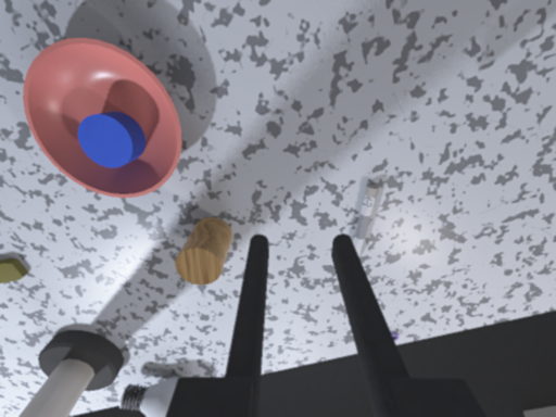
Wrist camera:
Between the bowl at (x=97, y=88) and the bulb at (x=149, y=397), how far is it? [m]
Around 0.340 m.
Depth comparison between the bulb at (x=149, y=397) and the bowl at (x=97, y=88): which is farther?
The bulb is farther.
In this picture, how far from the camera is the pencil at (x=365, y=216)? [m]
About 0.227 m from the camera.
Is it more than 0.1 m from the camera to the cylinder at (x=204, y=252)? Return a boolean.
true
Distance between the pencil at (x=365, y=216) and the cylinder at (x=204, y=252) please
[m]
0.139 m or so.
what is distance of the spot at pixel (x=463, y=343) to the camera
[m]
Approximately 1.332 m.
